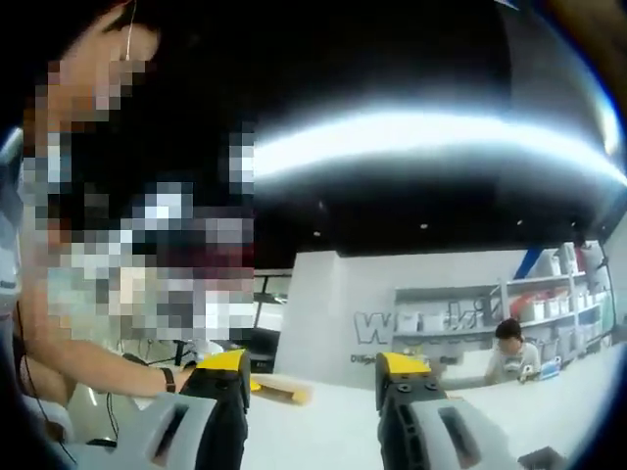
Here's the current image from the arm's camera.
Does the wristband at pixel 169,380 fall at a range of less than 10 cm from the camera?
No.
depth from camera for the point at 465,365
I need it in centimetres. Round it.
162 cm.
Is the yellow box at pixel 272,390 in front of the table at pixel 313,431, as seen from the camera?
No.
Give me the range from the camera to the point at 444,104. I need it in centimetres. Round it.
120 cm.
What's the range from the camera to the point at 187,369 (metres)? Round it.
0.38 m.
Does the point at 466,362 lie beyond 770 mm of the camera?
Yes.
